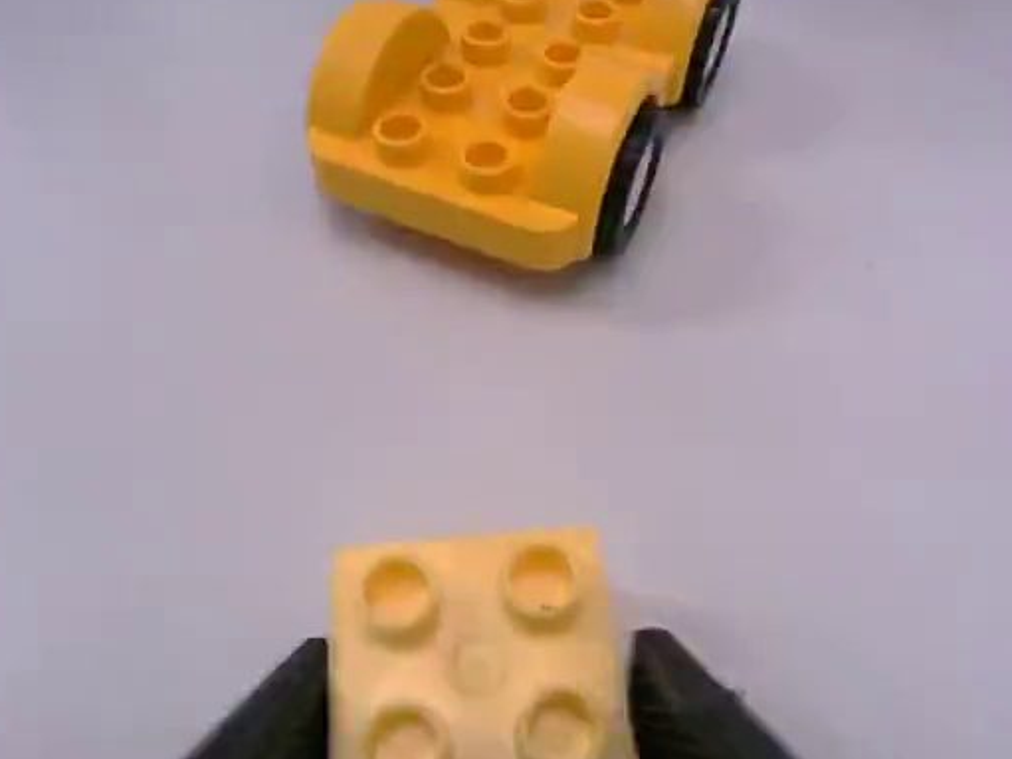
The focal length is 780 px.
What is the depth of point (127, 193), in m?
0.159
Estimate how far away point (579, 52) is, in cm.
14.5
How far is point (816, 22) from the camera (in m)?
0.193
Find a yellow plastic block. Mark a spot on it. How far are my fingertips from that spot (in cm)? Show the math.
Where the fingertips would meet: pixel (489, 678), depth ~ 9.5 cm
Yellow plastic block: pixel (484, 746), depth ~ 8.2 cm
Forward = object depth - fingertip depth = 8.2 - 9.5 = -1.3 cm
Right of the fingertips ~ -0.1 cm
Down from the fingertips ~ 0.3 cm
Total distance = sqrt(forward**2 + right**2 + down**2) = sqrt((-1.3)**2 + (-0.1)**2 + 0.3**2) = 1.3 cm
